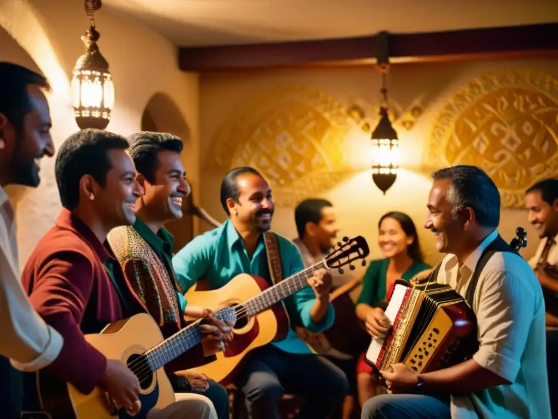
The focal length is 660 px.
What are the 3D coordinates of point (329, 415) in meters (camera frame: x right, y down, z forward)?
(0.27, 1.11, 3.52)

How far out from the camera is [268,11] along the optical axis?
4512 millimetres

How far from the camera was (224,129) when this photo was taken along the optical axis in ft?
19.6

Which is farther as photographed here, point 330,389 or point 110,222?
point 330,389

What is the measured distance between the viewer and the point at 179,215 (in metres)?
2.68

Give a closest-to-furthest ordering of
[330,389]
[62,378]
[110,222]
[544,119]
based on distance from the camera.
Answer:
[62,378] → [110,222] → [330,389] → [544,119]

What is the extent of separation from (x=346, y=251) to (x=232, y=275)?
2.27 ft

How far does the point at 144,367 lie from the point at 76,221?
52cm

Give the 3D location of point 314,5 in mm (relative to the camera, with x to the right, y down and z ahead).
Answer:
(235, -1360, 4383)

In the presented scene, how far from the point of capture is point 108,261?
221 centimetres

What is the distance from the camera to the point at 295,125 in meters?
5.80

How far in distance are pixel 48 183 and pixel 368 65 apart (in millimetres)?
3006

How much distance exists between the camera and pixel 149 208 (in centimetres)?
263

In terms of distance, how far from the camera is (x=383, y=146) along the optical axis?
5293 millimetres

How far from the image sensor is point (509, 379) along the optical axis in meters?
2.18

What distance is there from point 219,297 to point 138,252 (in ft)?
3.22

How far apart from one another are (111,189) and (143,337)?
1.63 feet

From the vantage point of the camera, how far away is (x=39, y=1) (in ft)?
11.9

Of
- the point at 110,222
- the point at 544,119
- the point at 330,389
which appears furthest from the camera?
the point at 544,119

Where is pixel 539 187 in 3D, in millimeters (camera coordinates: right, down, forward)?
(1780, -151, 4477)

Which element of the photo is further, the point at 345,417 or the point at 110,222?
the point at 345,417

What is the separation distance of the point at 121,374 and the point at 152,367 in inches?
12.1

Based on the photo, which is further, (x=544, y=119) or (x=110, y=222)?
(x=544, y=119)
